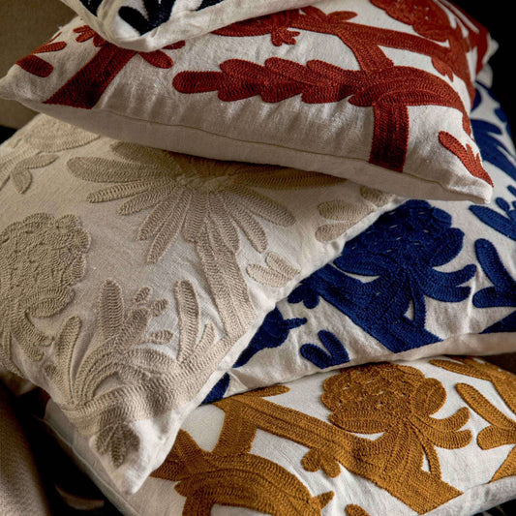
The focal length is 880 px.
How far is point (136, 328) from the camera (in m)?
0.623
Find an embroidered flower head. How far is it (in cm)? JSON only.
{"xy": [193, 196], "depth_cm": 68.7}
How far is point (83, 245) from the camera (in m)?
0.661
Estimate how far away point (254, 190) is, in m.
0.698
